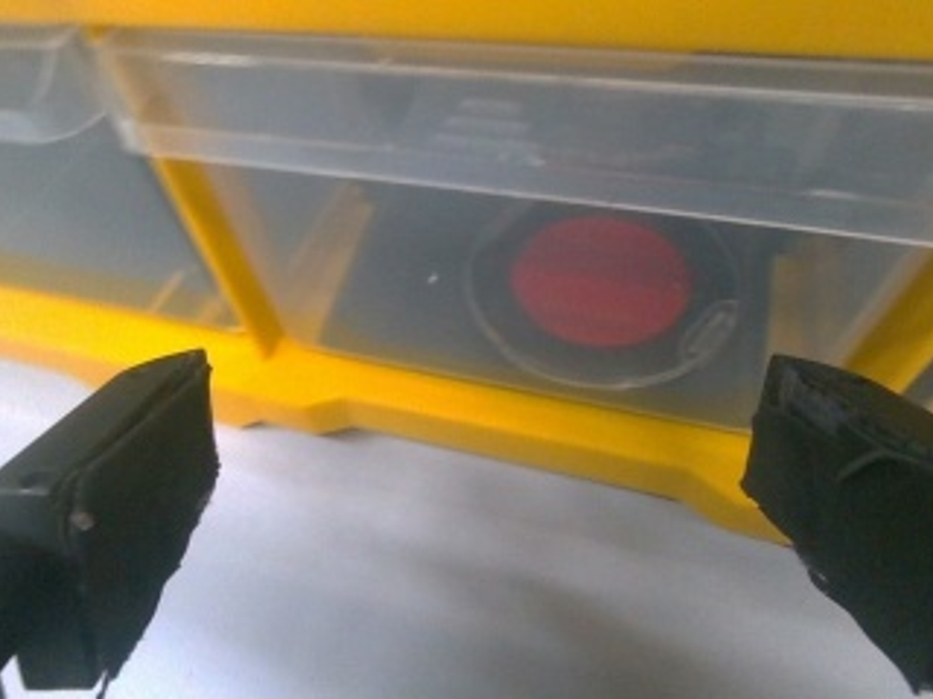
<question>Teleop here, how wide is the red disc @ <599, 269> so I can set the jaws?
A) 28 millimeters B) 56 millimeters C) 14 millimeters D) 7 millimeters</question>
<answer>A)</answer>
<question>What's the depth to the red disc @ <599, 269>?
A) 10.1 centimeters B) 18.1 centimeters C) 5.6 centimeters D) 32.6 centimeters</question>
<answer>A)</answer>
